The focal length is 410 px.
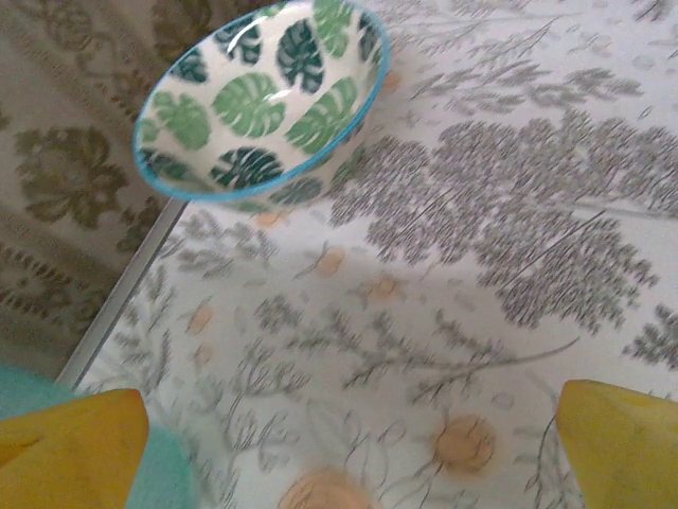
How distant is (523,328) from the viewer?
0.15 meters

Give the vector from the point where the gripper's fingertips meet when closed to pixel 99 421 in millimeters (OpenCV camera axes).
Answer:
(-49, -2, -15)

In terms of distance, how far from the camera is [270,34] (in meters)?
0.21

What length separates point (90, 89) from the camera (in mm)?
257

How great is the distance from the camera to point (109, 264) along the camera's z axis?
0.29 meters

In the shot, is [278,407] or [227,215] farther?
[227,215]

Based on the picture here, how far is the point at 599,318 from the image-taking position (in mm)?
146

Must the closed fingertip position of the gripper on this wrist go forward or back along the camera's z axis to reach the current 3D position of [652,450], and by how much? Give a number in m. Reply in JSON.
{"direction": "back", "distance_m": 0.027}

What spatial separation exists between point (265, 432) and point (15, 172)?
20.6 cm

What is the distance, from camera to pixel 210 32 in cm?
32.8

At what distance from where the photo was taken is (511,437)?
0.14 metres

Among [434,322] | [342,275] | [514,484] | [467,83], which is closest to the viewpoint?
[514,484]

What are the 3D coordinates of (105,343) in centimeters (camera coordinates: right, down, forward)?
(-12.2, 4.5, 21.0)

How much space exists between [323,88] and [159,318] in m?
0.15

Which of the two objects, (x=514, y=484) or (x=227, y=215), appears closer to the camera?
(x=514, y=484)

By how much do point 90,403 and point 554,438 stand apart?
134 mm

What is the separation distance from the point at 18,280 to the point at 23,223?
3.4cm

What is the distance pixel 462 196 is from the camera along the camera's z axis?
0.19m

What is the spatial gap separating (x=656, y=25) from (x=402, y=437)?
8.87 inches

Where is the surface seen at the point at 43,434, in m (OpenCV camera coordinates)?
(-0.052, 0.031, 0.072)

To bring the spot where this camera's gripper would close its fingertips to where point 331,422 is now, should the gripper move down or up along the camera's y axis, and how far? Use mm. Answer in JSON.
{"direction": "down", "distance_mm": 30}

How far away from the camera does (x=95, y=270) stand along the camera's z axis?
284 millimetres

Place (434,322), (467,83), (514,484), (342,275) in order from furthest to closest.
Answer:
(467,83), (342,275), (434,322), (514,484)

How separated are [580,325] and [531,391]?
0.099ft

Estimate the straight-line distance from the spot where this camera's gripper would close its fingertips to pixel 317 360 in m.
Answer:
0.08

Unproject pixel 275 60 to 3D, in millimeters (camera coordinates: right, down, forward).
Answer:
(-36, -105, 223)
